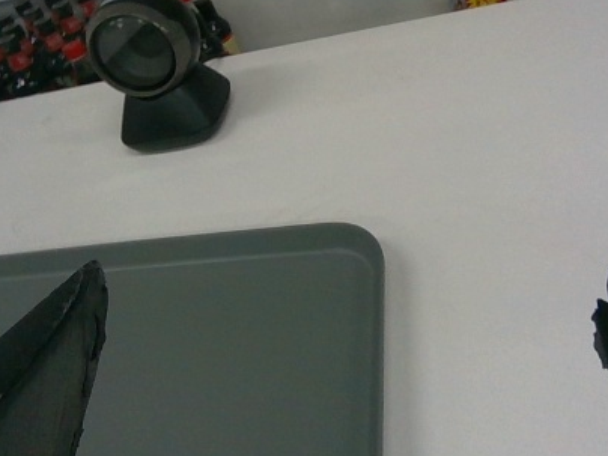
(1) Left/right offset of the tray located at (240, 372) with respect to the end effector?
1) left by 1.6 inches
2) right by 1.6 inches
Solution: 1) left by 1.6 inches
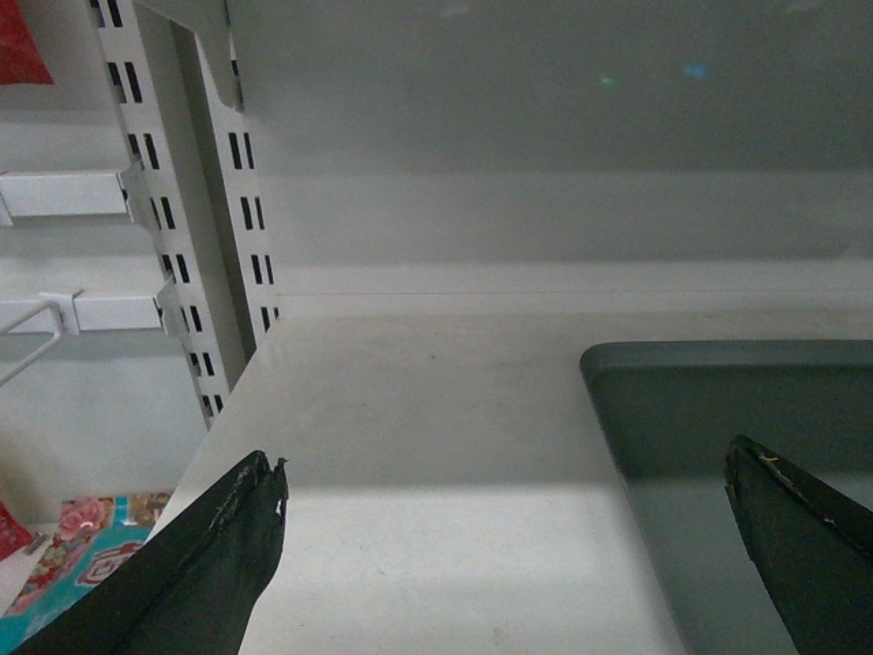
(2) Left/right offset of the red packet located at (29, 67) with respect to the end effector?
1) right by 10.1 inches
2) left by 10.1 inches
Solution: 2) left by 10.1 inches
